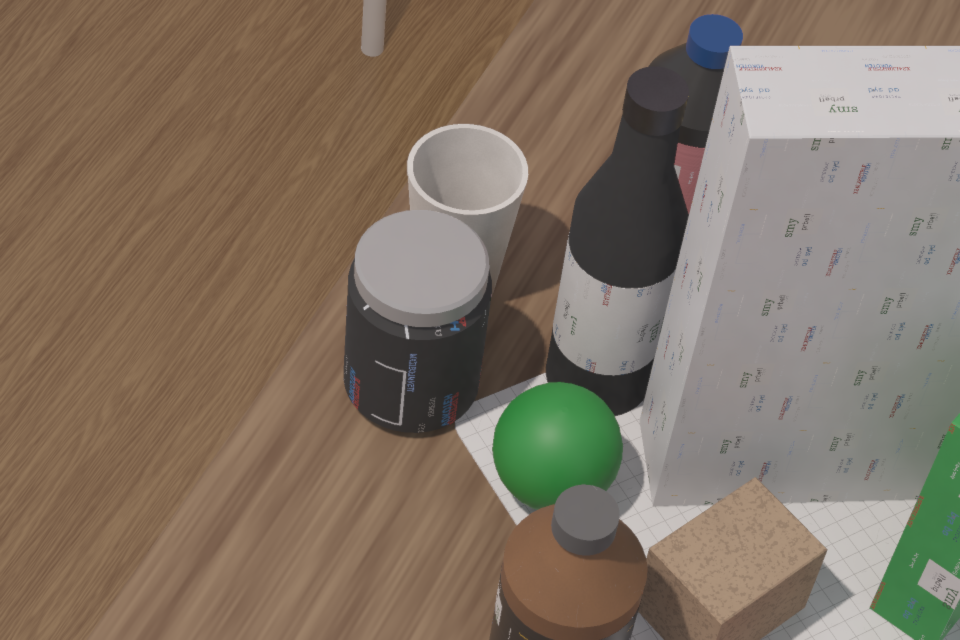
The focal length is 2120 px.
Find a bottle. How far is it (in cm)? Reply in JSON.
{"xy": [571, 572], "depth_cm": 97.2}
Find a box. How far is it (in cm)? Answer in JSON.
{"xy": [731, 570], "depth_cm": 105.6}
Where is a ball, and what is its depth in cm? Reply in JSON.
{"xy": [556, 443], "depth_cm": 108.9}
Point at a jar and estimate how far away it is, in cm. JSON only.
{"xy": [416, 321], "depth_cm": 108.4}
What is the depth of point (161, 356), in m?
2.335
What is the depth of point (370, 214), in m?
2.486
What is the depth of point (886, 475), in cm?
114.1
